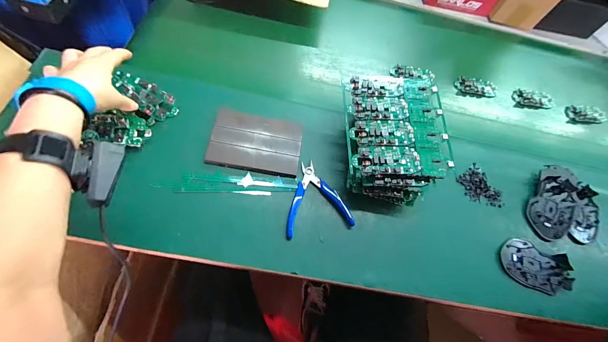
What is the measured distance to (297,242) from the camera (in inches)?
16.64

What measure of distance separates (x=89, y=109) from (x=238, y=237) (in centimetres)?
24.5

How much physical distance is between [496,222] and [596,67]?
63.6 cm

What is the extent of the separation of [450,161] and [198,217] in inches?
15.12

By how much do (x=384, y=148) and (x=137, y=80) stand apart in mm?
406

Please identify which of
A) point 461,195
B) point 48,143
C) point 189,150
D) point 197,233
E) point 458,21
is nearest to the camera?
point 48,143

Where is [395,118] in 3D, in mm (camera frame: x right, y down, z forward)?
(148, -84, 452)

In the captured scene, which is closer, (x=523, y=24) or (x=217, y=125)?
(x=217, y=125)

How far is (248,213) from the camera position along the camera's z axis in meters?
0.429

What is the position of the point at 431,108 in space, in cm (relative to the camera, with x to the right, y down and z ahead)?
(21.3, -10.4, 46.8)

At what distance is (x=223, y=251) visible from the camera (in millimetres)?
411

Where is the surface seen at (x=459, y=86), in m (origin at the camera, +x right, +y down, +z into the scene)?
(0.355, -0.192, 0.643)

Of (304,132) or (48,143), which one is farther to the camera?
(304,132)

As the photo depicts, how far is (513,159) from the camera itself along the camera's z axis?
56.2 centimetres

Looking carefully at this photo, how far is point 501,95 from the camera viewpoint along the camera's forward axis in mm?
652

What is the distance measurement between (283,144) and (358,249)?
0.694 ft

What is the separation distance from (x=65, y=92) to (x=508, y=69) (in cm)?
104.4

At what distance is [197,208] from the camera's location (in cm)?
42.4

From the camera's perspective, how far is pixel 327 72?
1.962ft

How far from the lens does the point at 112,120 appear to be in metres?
0.432

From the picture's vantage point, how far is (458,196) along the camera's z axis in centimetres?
51.0

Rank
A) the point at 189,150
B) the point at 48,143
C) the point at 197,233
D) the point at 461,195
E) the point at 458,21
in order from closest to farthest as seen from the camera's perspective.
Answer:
the point at 48,143
the point at 197,233
the point at 189,150
the point at 461,195
the point at 458,21

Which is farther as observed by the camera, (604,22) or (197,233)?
(604,22)
